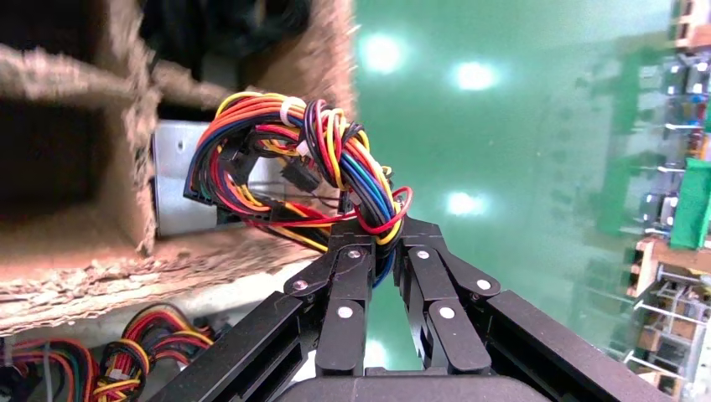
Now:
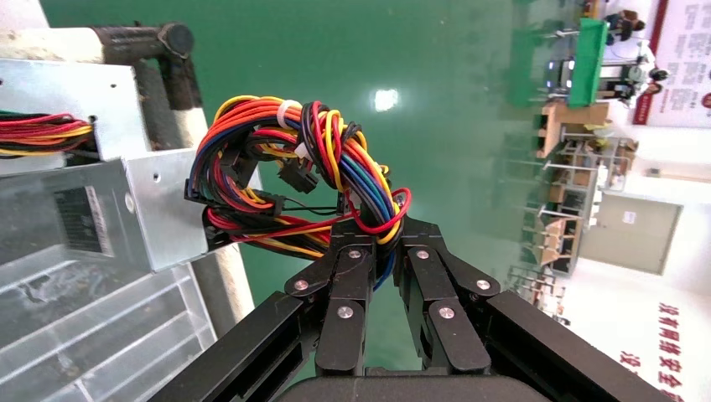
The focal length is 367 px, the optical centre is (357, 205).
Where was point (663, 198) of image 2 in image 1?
out of view
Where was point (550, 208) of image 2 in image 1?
[640, 355]
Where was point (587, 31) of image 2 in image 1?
[694, 171]
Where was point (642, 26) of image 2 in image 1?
out of view
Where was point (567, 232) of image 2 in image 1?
[661, 389]
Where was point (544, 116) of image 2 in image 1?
[639, 252]
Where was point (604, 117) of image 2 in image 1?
out of view
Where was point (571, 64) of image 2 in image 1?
[673, 200]
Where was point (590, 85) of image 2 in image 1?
[698, 227]
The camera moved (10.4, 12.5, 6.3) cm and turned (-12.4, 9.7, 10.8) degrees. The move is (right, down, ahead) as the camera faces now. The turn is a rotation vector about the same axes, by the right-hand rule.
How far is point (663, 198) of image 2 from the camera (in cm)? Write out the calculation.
Same point in image 1: out of view, so can't triangulate
Depth: about 447.9 cm
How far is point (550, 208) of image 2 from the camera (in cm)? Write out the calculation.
Same point in image 1: (640, 355)
Lens distortion: small
Corrected for the turn = (640, 355) rotated by (12.4, -9.7, -10.8) degrees = (554, 217)
Parallax in y = 217 - 208 = 9 px, too small to triangulate
Depth: about 475.1 cm
